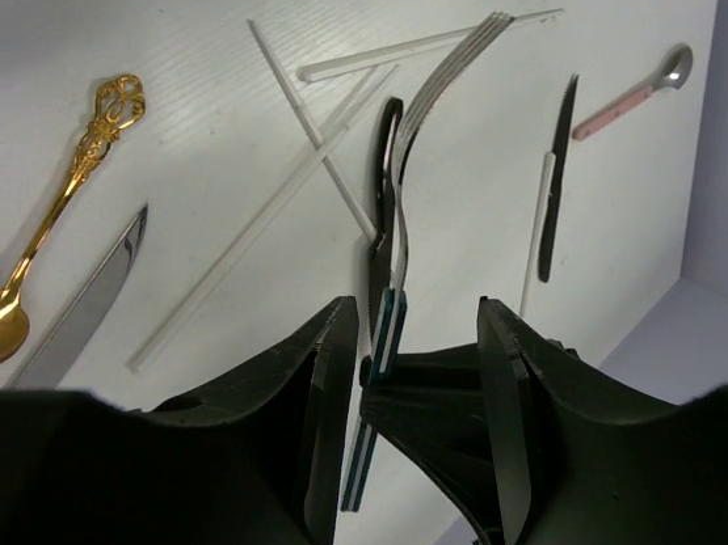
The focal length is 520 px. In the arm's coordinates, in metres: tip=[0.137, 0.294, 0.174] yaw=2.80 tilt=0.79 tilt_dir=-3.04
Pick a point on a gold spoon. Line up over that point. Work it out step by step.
Gold spoon: pixel (121, 101)
Going straight down, the gripper lands at: (190, 151)
Gap right in the picture ≈ -0.025 m
Gap up in the picture ≈ 0.031 m
Picture right, in the arm's axes = (cos(yaw), sin(yaw)) = (cos(2.80), sin(2.80)) = (-0.942, 0.335)
Picture up, in the arm's axes = (-sin(yaw), cos(yaw)) = (-0.335, -0.942)
Move = gap right × picture right + gap up × picture up = -0.025 × (-0.942, 0.335) + 0.031 × (-0.335, -0.942) = (0.013, -0.038) m
Target = tip + move = (0.137, 0.294) + (0.013, -0.038) = (0.150, 0.256) m
Distance to move = √(0.013² + (-0.038)²) = 0.040 m
Lined up already (within 0.02 m)? 0.040 ≥ 0.02, so no
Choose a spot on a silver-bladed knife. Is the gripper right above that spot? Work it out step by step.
Silver-bladed knife: pixel (57, 353)
Going straight down, the gripper lands at: (190, 151)
Gap right in the picture ≈ -0.086 m
Gap up in the picture ≈ -0.083 m
Picture right, in the arm's axes = (cos(yaw), sin(yaw)) = (cos(2.80), sin(2.80)) = (-0.942, 0.335)
Picture up, in the arm's axes = (-sin(yaw), cos(yaw)) = (-0.335, -0.942)
Move = gap right × picture right + gap up × picture up = -0.086 × (-0.942, 0.335) + (-0.083) × (-0.335, -0.942) = (0.109, 0.049) m
Target = tip + move = (0.137, 0.294) + (0.109, 0.049) = (0.246, 0.343) m
Distance to move = √(0.109² + 0.049²) = 0.120 m
Lined up (within 0.02 m)? 0.120 ≥ 0.02, so no
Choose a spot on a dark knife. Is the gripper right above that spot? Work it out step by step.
Dark knife: pixel (564, 123)
Going straight down, the gripper lands at: (190, 151)
Gap right in the picture ≈ 0.320 m
Gap up in the picture ≈ -0.059 m (as if seen from straight overhead; perspective puts the point's pixel above the landing spot)
Picture right, in the arm's axes = (cos(yaw), sin(yaw)) = (cos(2.80), sin(2.80)) = (-0.942, 0.335)
Picture up, in the arm's axes = (-sin(yaw), cos(yaw)) = (-0.335, -0.942)
Move = gap right × picture right + gap up × picture up = 0.320 × (-0.942, 0.335) + (-0.059) × (-0.335, -0.942) = (-0.282, 0.163) m
Target = tip + move = (0.137, 0.294) + (-0.282, 0.163) = (-0.145, 0.457) m
Distance to move = √((-0.282)² + 0.163²) = 0.326 m
Lined up (within 0.02 m)? 0.326 ≥ 0.02, so no
